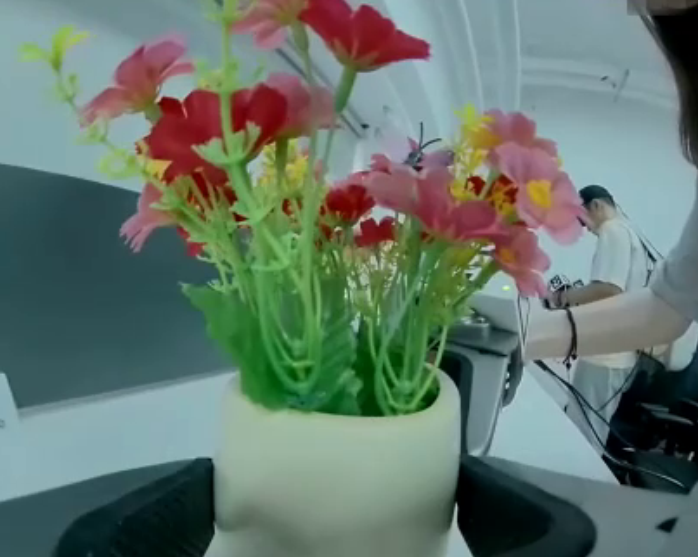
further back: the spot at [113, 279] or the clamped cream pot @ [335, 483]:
The spot at [113, 279].
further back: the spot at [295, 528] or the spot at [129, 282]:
The spot at [129, 282].
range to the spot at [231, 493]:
6 cm.
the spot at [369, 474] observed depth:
6 cm.
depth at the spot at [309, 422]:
6 cm.
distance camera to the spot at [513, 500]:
5 cm.
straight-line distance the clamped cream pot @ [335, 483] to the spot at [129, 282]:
32 cm.
